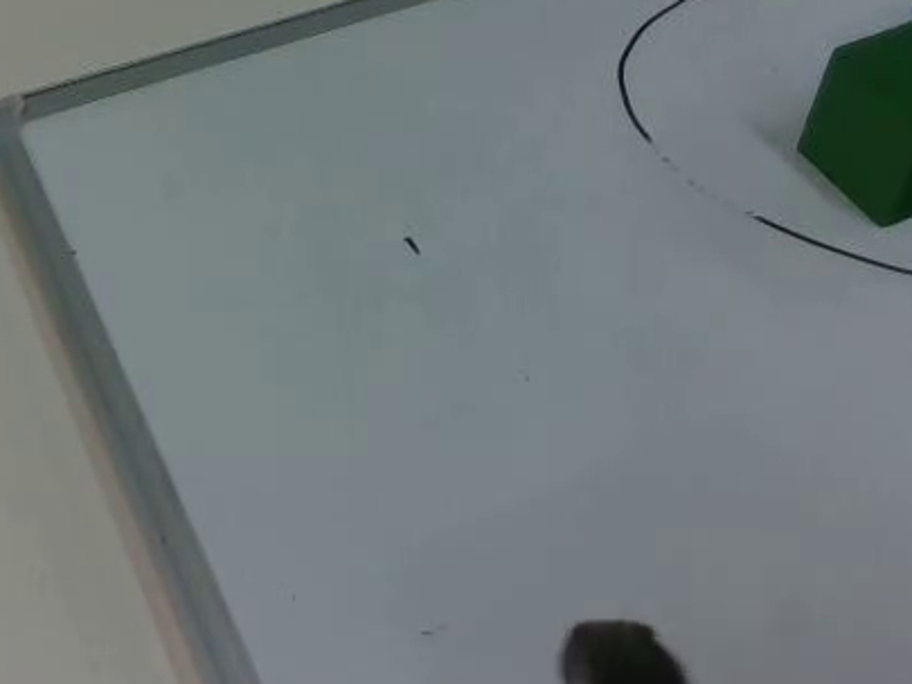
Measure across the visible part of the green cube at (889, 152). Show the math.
Actual span ≈ 7.0 cm
Edges: (889, 32), (889, 223)
Span in the image = 223 − 32 = 191 px
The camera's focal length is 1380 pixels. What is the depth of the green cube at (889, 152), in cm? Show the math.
Depth = focal length × actual span / span in the image = 1380 × 7.0 / 191 = 50.6 cm
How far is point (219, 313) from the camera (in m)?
0.506
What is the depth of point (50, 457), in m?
0.468
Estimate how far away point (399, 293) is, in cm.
50.7
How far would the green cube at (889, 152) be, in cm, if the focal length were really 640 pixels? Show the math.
Depth = focal length × actual span / span in the image = 640 × 7.0 / 191 = 23.5 cm
